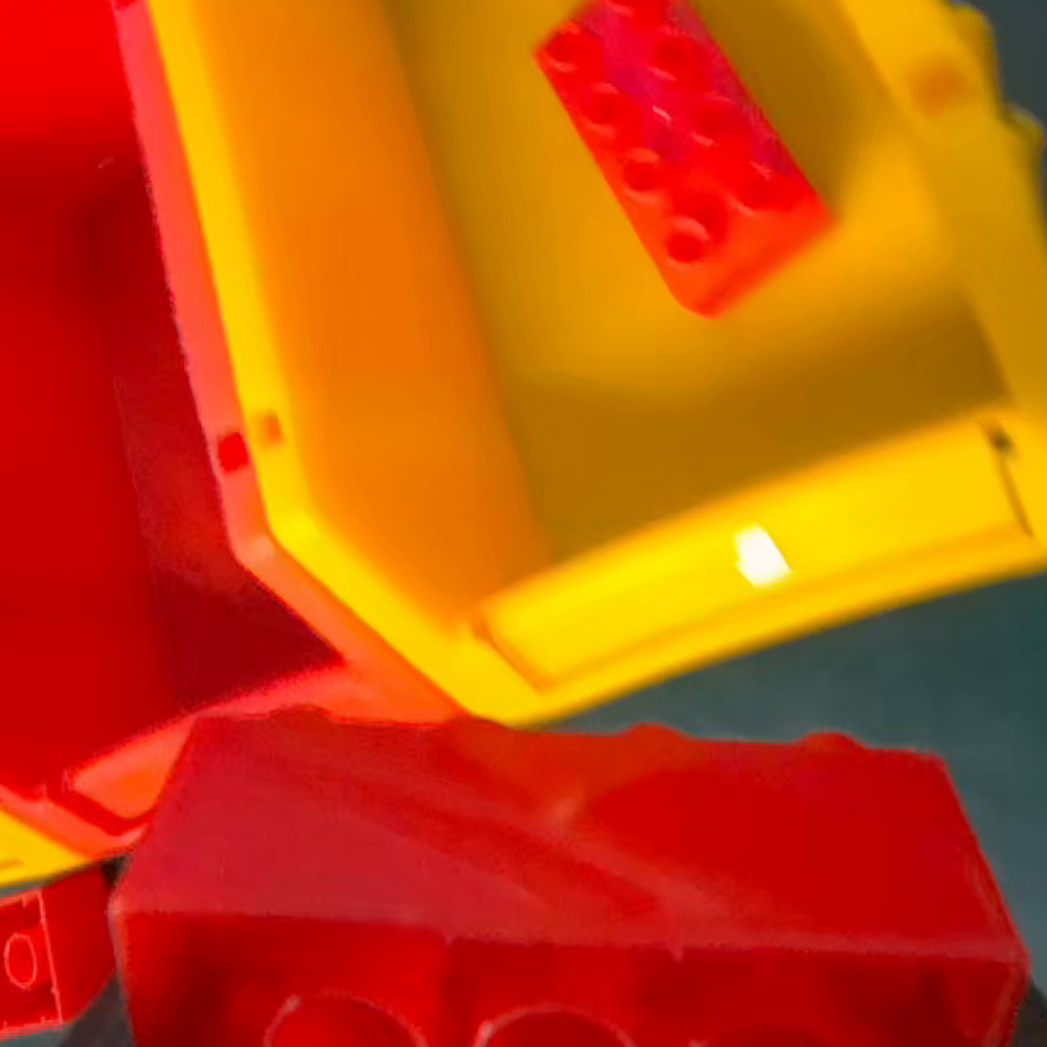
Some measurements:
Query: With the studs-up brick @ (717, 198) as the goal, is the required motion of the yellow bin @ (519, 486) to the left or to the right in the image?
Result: right
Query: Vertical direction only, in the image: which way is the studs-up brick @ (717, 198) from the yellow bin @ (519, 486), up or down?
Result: up
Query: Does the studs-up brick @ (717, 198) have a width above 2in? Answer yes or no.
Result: No
